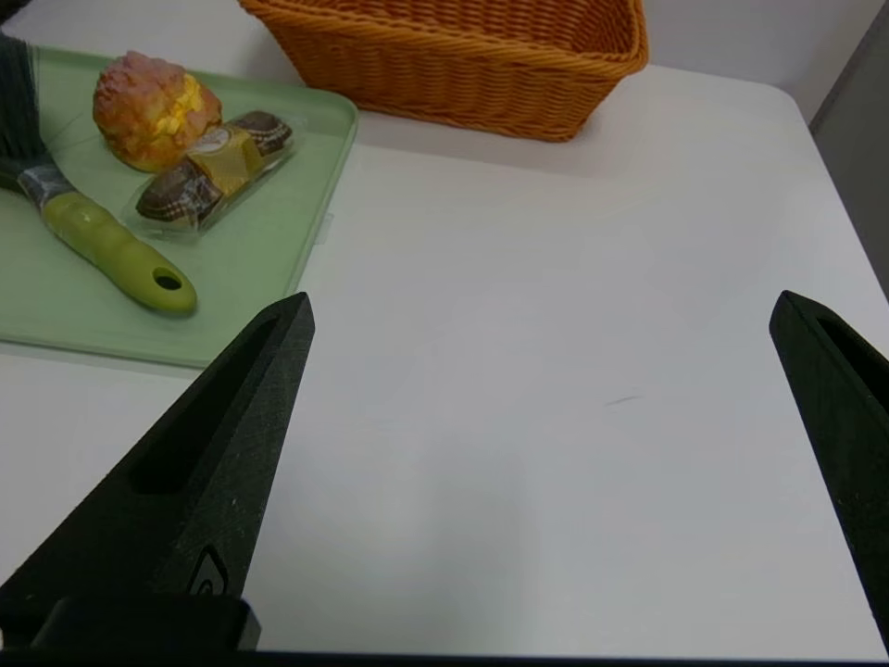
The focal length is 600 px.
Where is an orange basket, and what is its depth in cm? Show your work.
Position in the image: (497, 66)
Edge pixels: (298, 70), (637, 70)
Size in the image = 637 - 298 = 339 px
True size ≈ 25.3 cm
Depth = focal length × true size / size in the image = 600 × 25.3 / 339 = 44.8 cm
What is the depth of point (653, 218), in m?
0.448
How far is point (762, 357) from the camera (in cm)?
37.5
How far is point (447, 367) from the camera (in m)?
0.340
